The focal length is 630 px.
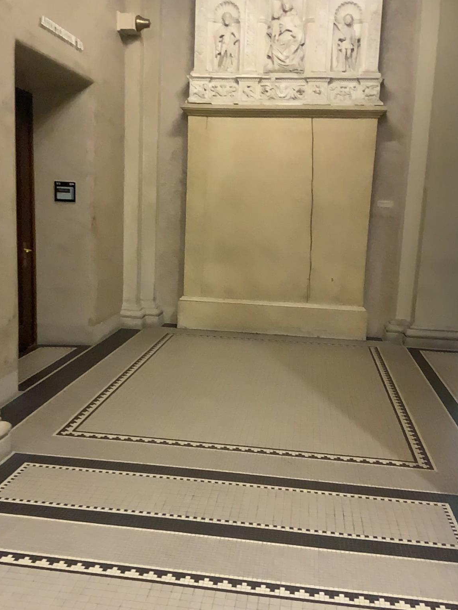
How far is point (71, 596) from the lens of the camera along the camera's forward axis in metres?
2.53

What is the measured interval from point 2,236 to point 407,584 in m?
3.42

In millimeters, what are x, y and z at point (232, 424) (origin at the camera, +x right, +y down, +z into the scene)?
(22, 851, 4556)

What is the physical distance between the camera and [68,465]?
12.2 feet

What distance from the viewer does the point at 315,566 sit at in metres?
2.80

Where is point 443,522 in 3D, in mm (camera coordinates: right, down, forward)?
(1086, 1100, 3253)

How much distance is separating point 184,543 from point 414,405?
2644mm

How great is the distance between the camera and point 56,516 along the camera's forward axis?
10.3ft

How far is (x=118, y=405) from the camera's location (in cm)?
479

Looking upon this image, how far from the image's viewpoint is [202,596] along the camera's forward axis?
2545 mm

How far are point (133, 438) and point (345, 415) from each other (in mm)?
1615

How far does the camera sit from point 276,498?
3.44 m

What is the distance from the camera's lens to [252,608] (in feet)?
8.10

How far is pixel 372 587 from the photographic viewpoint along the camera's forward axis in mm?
2646

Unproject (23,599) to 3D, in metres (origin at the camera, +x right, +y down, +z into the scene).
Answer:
(-0.81, 1.16, 2.50)
